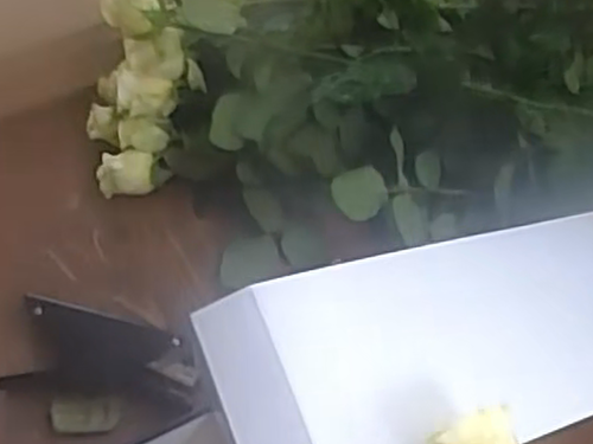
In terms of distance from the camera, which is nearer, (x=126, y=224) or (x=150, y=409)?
(x=150, y=409)

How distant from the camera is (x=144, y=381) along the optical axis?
0.641 meters

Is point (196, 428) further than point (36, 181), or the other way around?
point (36, 181)

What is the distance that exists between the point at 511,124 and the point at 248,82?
0.721ft

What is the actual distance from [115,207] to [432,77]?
283mm

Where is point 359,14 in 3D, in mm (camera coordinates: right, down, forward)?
(52, -171, 684)

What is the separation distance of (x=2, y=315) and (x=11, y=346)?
2.7 centimetres

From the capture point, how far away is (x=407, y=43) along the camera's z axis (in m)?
0.684

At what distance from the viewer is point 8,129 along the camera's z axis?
0.746m

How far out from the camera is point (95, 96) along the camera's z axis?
0.736 meters

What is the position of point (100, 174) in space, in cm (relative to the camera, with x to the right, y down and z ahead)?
(-15.9, -4.0, 70.3)

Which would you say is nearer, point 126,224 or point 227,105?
point 227,105

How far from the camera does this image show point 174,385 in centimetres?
63.6

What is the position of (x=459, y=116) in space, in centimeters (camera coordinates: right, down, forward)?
(13.6, -8.8, 68.8)

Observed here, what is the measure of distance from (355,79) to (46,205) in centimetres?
28.2

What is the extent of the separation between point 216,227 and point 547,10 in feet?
1.110

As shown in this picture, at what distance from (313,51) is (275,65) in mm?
32

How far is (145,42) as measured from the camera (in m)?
0.678

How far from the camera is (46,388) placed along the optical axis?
0.647 m

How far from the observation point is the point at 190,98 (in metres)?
0.700

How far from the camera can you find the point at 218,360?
43.0cm
